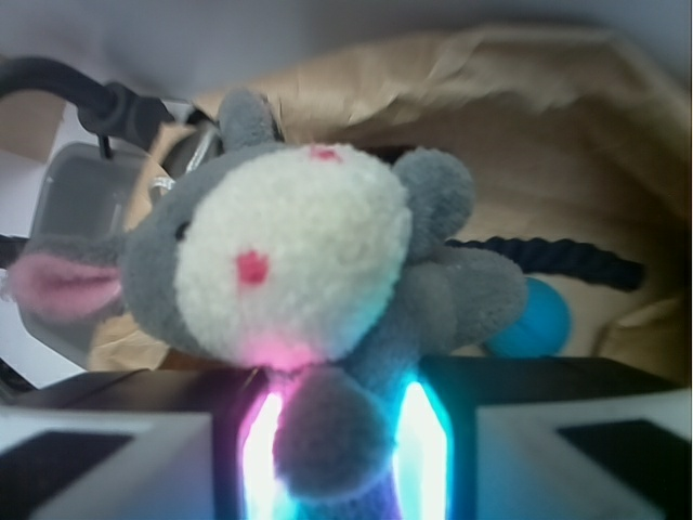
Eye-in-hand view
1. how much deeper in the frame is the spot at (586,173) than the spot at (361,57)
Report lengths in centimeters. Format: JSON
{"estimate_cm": 5.5}
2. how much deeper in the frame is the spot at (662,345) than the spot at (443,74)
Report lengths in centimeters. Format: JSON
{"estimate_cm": 5.8}
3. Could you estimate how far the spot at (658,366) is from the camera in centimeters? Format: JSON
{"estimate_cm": 15.3}
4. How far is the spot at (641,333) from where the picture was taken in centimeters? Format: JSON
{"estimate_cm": 15.6}
